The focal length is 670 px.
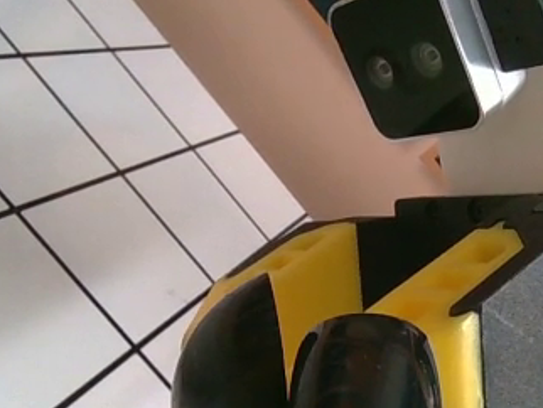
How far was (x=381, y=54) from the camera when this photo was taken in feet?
0.593

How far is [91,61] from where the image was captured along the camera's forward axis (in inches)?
21.25

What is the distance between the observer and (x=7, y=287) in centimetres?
34.8

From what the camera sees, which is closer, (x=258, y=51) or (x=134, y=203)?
(x=134, y=203)

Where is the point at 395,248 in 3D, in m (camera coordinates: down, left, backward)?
(0.013, -0.037, -0.194)

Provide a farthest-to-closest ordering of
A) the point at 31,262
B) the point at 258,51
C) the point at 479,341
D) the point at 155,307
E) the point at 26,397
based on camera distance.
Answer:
the point at 258,51 > the point at 155,307 > the point at 31,262 > the point at 26,397 > the point at 479,341

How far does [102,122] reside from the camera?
1.629 ft

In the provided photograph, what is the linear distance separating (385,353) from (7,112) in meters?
0.399

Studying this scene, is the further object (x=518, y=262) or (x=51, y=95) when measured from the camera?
(x=51, y=95)

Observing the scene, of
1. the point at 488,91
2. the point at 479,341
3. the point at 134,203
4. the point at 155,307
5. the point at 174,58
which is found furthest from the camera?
the point at 174,58

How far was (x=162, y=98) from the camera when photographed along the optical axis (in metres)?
0.578

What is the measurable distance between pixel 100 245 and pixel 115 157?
87 millimetres

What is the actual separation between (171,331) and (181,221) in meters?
0.102

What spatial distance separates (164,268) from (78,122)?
0.119 m

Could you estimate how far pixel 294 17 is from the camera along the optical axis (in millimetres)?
681

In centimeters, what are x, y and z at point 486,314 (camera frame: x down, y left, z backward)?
(2.0, -3.9, -11.5)

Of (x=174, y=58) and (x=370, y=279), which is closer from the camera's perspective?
(x=370, y=279)

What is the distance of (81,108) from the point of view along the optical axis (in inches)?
19.32

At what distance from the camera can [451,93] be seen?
172 millimetres

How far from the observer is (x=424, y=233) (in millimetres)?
189

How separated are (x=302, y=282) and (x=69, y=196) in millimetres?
284

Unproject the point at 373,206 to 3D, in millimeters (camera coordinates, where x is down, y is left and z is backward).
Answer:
(3, -107, -691)

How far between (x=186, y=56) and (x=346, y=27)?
56.4 cm
